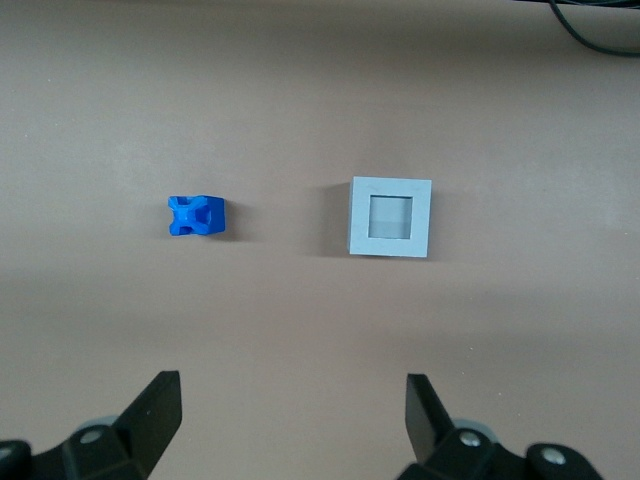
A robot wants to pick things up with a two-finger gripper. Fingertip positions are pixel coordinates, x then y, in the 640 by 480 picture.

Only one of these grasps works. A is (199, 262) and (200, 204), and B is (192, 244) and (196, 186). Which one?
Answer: B

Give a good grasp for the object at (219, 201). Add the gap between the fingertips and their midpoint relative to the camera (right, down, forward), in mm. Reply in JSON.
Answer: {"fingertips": [[170, 188], [214, 242]], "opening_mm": 81, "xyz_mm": [-157, -30, 458]}

